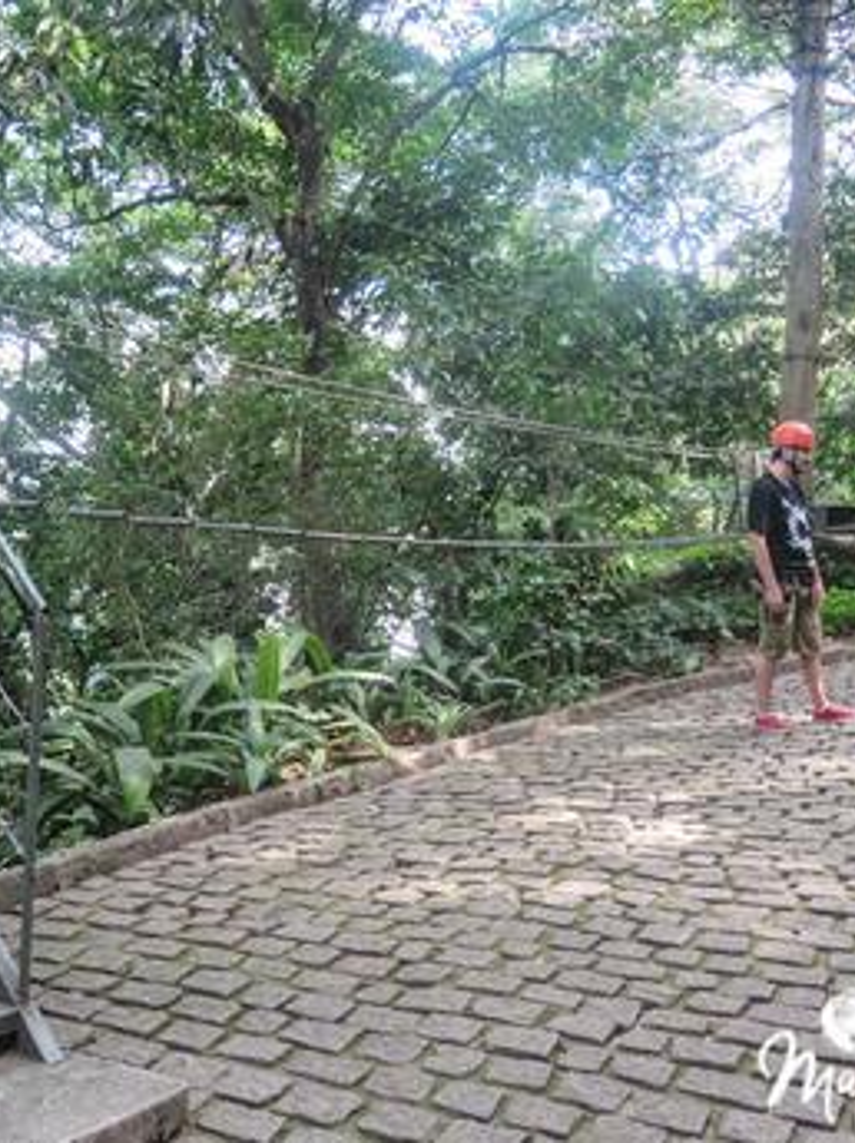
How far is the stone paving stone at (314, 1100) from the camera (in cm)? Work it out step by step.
Edge pixels: (282, 1095), (354, 1113)
Real span: about 18.0 cm
Span in pixels = sqrt((354 - 282)^2 + (1113 - 1095)^2) = 74 px
Focal length: about 1250 px
Depth = focal length * real span / span in pixels = 1250 * 18.0 / 74 = 304.1 cm
